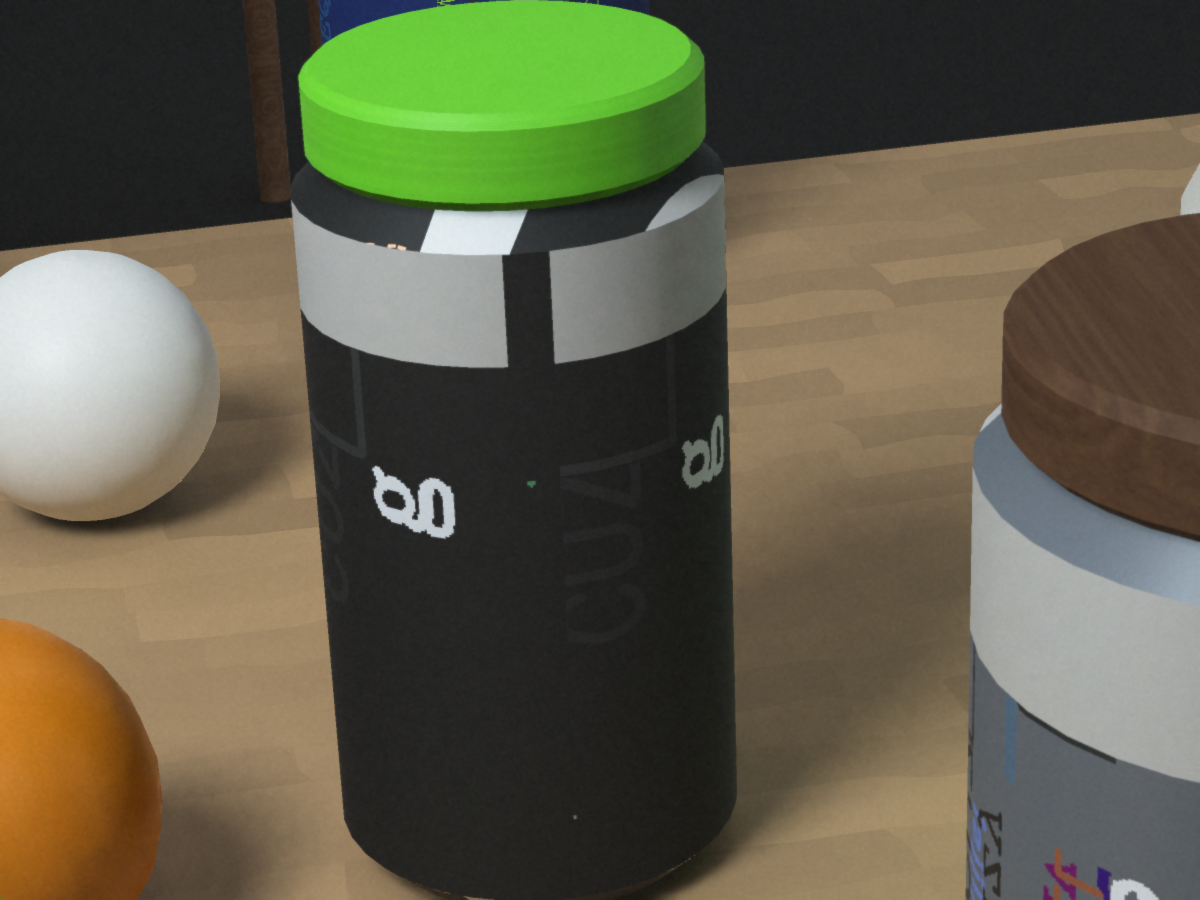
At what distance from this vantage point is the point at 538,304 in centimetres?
43.7

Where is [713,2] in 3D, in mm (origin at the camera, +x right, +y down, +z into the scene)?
(122, -482, 3197)

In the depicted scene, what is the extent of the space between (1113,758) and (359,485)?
0.499ft

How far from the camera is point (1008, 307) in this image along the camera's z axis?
36.5cm

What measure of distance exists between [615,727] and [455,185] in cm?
9.3

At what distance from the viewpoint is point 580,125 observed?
43.0 cm

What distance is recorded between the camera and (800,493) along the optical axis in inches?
24.72

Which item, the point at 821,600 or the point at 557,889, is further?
the point at 821,600

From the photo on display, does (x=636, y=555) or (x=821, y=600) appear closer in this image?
(x=636, y=555)

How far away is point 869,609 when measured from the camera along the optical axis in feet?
1.900

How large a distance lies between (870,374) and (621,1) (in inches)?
4.10

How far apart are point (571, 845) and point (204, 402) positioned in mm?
174

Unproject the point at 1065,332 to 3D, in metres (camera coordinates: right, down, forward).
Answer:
(0.055, -0.014, 0.354)

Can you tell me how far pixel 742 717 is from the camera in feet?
1.781

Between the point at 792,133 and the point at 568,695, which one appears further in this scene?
the point at 792,133

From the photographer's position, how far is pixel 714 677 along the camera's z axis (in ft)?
1.584

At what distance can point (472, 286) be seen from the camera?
435 mm

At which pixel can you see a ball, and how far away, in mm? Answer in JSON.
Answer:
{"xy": [100, 385], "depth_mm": 595}
